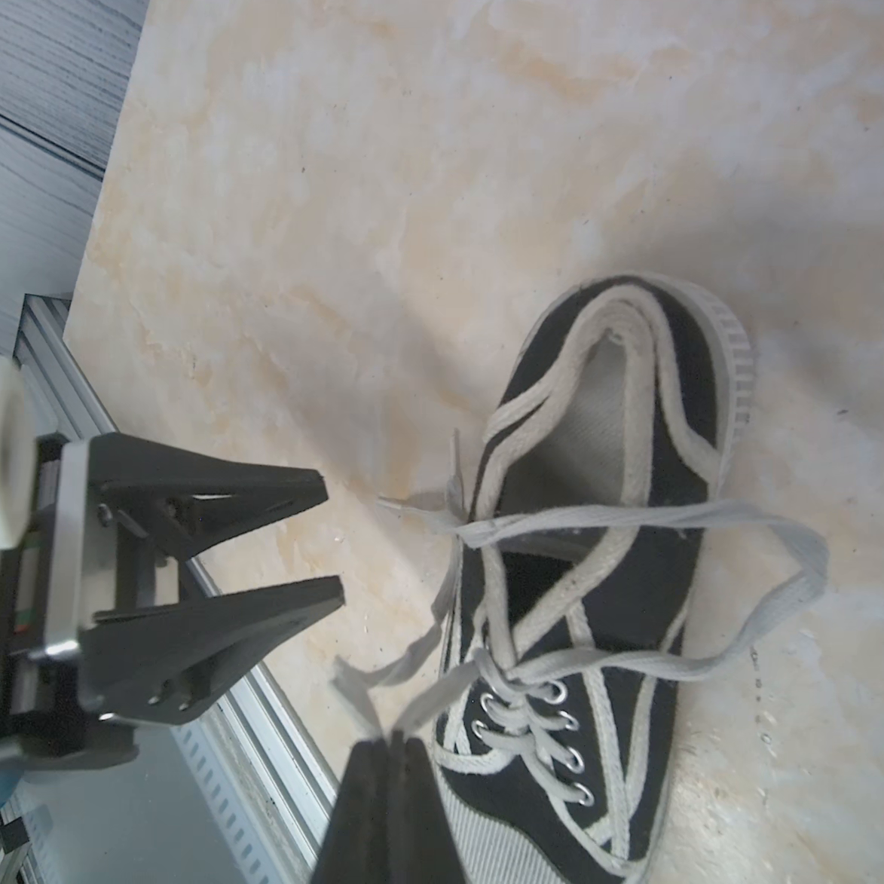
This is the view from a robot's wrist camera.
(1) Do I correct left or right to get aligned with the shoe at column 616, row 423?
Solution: right
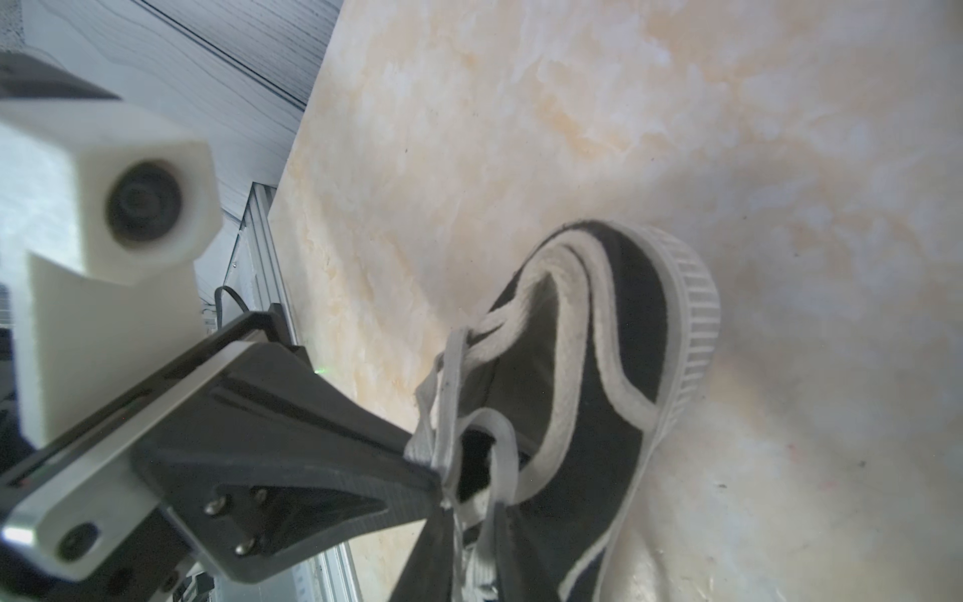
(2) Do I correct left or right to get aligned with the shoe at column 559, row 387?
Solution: right
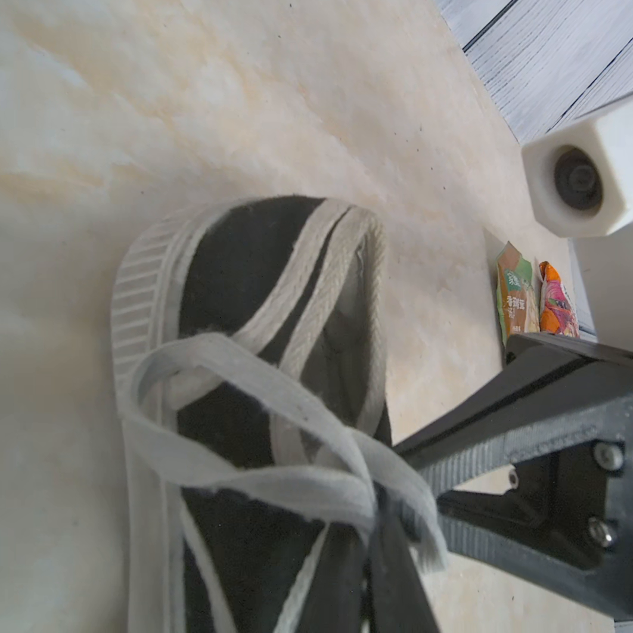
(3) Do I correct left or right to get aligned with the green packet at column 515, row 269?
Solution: right
